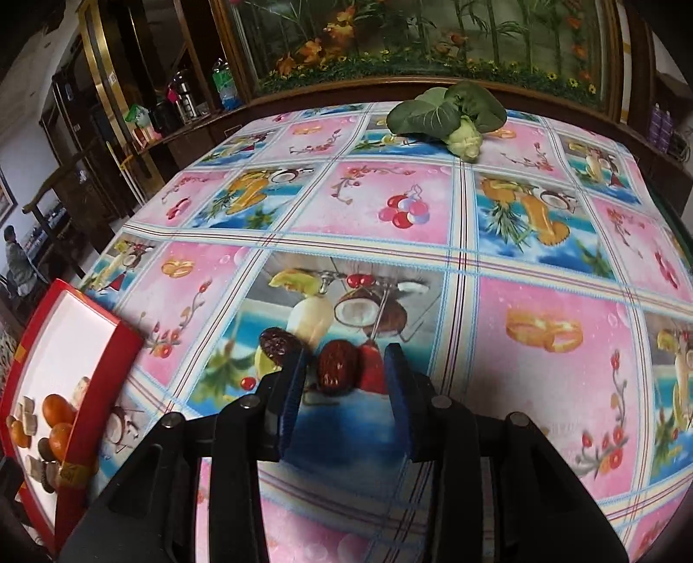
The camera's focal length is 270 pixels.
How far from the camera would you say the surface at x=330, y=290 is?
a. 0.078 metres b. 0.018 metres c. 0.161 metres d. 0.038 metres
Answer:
c
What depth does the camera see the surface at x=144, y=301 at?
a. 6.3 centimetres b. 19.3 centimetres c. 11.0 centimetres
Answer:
b
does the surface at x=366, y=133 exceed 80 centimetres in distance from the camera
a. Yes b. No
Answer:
b
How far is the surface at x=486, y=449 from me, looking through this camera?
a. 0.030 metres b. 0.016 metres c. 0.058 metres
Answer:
c
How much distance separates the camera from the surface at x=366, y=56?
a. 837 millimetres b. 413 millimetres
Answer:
a
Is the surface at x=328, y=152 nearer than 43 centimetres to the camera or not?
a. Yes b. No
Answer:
a
